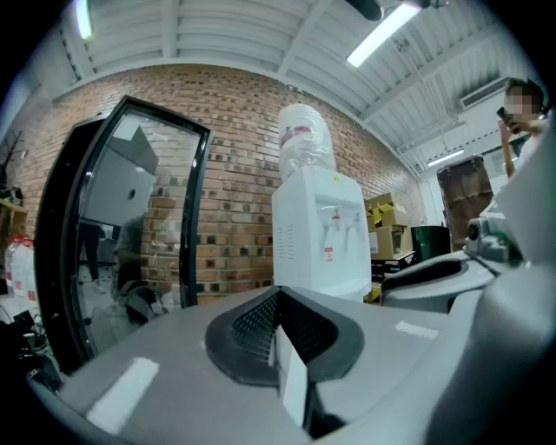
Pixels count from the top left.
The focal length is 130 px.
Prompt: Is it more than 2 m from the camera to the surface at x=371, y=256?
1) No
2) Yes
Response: 1)

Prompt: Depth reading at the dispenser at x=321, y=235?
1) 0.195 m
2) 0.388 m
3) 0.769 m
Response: 2)

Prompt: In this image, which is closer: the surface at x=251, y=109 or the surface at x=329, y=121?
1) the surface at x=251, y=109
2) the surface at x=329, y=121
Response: 1)

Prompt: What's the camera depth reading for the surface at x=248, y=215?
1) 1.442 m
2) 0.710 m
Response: 2)

